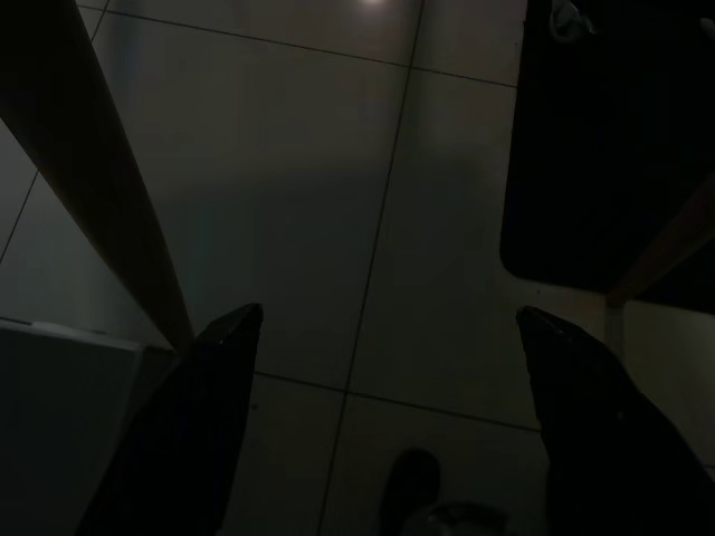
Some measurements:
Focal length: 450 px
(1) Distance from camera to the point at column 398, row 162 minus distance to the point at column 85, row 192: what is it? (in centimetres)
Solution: 53.7cm.
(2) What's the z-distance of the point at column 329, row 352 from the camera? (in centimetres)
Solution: 68.1cm.
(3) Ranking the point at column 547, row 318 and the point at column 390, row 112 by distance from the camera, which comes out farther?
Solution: The point at column 390, row 112.
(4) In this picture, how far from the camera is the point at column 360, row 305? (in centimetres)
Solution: 70.2cm.
